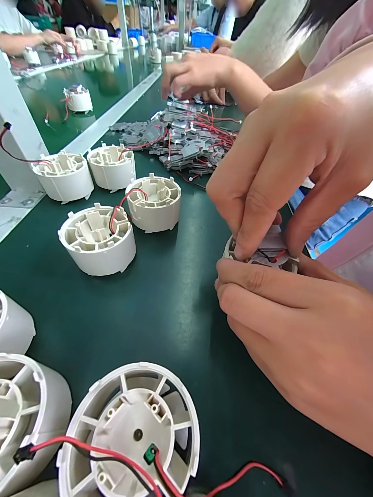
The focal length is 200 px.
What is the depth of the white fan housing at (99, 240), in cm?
16.3
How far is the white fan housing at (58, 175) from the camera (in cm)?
22.3
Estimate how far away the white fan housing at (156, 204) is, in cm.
19.7
